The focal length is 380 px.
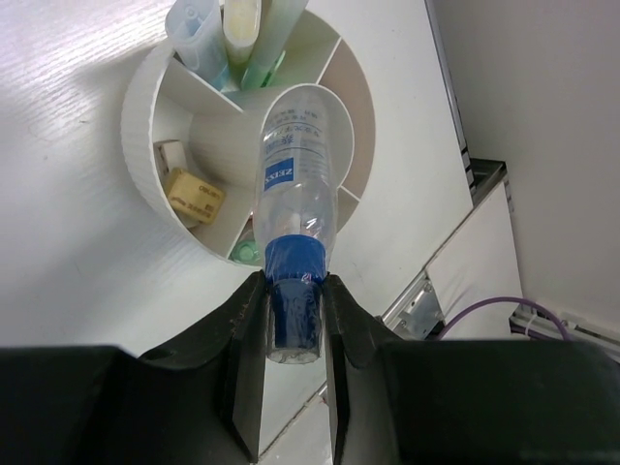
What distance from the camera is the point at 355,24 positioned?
34.0 cm

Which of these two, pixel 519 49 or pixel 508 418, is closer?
pixel 508 418

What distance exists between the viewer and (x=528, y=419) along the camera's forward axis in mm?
29

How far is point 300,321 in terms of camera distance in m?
0.130

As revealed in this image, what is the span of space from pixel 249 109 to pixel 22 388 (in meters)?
0.174

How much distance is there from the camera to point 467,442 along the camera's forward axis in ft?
0.093

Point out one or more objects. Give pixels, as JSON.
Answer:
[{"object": "clear spray bottle", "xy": [295, 184]}]

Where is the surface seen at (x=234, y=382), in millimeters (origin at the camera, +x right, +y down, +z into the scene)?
(-17, 32, 80)

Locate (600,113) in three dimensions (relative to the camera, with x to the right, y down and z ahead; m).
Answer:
(0.316, -0.131, 0.414)

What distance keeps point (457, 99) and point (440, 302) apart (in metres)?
0.282

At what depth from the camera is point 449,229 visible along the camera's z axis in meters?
0.509

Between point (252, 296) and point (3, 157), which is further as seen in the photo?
point (3, 157)

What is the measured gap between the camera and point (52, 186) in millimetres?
229

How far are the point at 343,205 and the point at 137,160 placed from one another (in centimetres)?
13.0

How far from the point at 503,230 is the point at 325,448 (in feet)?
1.352

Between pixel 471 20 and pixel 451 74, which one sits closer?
pixel 471 20

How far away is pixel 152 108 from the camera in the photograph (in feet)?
0.548

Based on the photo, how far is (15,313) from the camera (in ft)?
0.762
